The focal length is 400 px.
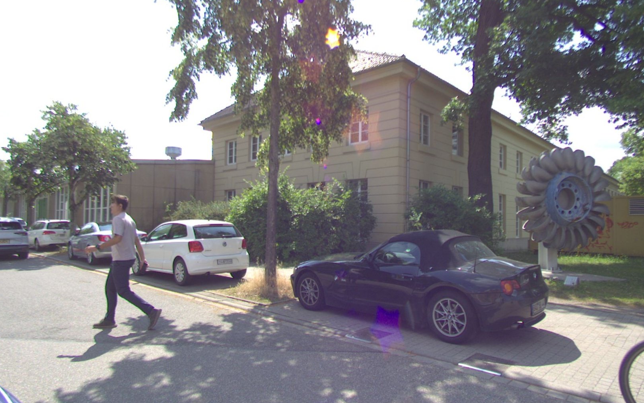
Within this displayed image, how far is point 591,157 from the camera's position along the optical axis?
963cm

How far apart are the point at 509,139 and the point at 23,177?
31.3 m

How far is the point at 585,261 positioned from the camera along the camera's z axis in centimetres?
1420

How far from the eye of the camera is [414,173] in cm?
1741

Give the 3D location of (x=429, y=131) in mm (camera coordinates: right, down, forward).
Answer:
(5139, -3227, 18886)

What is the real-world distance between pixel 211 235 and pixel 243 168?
51.9 feet

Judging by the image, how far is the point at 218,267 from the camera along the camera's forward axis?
885 centimetres

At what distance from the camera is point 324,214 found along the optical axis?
14184 mm

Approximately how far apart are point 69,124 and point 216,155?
10.5m

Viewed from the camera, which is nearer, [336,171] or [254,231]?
[254,231]

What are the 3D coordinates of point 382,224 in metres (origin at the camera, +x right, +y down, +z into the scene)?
(2.57, 0.97, 16.89)

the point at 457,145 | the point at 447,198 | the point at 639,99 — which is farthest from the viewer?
the point at 457,145

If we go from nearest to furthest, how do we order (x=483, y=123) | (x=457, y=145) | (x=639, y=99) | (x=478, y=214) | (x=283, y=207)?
(x=639, y=99) → (x=478, y=214) → (x=283, y=207) → (x=483, y=123) → (x=457, y=145)

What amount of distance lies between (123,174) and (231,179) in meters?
7.53

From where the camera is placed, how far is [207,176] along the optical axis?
26.2 m

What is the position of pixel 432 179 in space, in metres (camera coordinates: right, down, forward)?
(5.16, -1.01, 18.54)

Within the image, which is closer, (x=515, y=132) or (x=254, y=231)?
(x=254, y=231)

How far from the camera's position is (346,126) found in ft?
28.9

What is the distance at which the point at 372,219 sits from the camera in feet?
50.7

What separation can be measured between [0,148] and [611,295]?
2969 cm

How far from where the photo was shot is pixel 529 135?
91.0ft

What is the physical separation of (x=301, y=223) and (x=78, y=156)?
10679mm

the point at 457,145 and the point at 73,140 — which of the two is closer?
the point at 73,140
